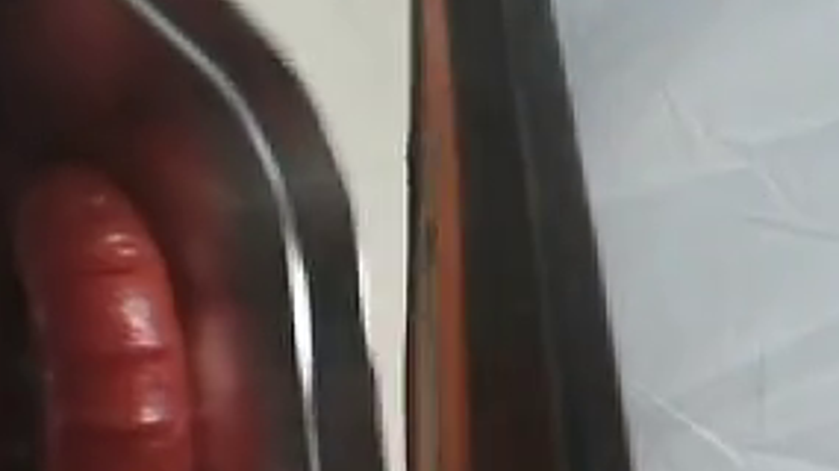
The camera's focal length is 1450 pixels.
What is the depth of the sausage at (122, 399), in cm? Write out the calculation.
Real size ≈ 2.6 cm
Edge pixels: (45, 405), (189, 395)
Size in the image = √((189 − 45)² + (405 − 395)²) = 144 px
Depth = focal length × real size / size in the image = 1450 × 2.6 / 144 = 26.2 cm
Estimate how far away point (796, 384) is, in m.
0.718
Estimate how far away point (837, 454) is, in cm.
70.8
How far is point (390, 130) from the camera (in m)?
0.547
